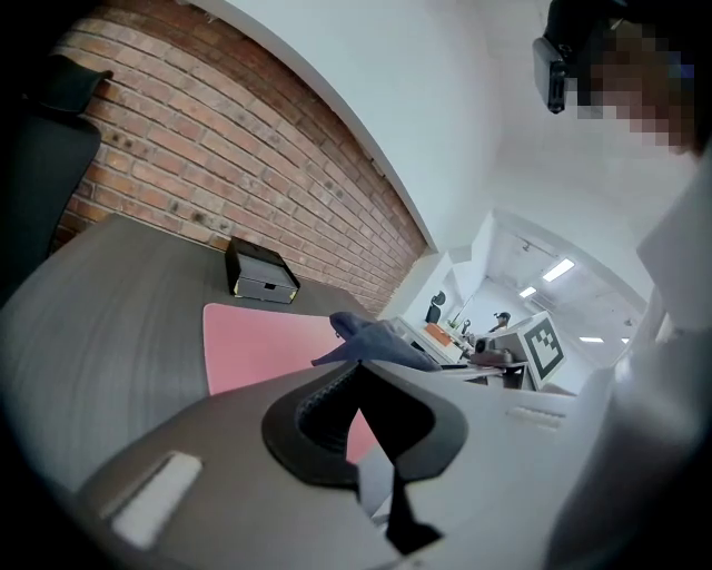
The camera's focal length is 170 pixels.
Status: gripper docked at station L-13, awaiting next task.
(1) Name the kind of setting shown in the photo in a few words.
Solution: An indoor office or workspace
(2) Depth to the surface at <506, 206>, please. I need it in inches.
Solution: Roughly 46.9 inches
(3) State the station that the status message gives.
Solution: Station L-13
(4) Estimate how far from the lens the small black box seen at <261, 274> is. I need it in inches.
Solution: Roughly 18.2 inches
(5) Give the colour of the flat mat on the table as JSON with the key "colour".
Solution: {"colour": "pink"}
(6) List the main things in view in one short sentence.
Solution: In view are a table with a pink mat, a dark cloth and a small box, plus a brick wall, a black chair and a black gripper.
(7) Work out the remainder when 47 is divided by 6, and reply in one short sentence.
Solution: The remainder when 47 is divided by 6 is 5.
